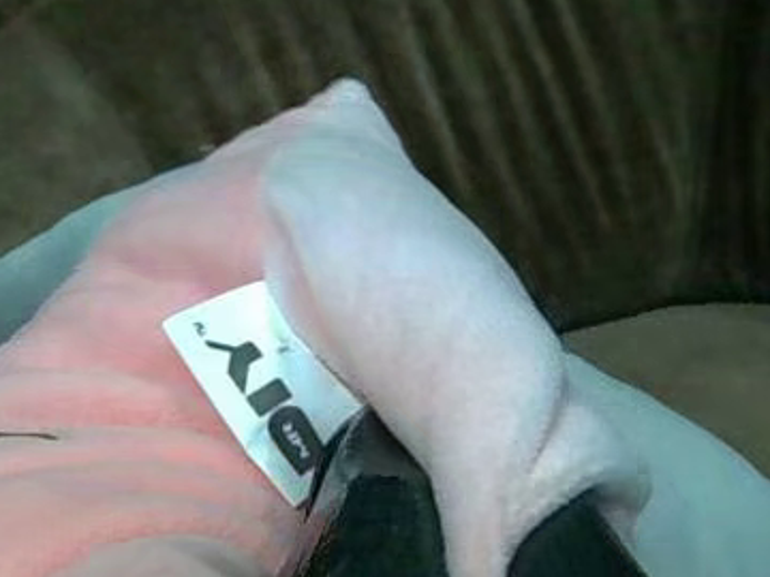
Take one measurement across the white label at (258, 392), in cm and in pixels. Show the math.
True size ≈ 1.4 cm
Opposite edges: (222, 422), (310, 351)
Apparent size = √((310 - 222)² + (422 - 351)²) = 113 px
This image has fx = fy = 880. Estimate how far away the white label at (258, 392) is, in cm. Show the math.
Distance = focal length × true size / apparent size = 880 × 1.4 / 113 = 10.9 cm
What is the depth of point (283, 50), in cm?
58.9
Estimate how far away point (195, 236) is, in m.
0.132
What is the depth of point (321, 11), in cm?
59.0
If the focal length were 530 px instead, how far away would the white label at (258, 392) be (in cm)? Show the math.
Distance = focal length × true size / apparent size = 530 × 1.4 / 113 = 6.6 cm
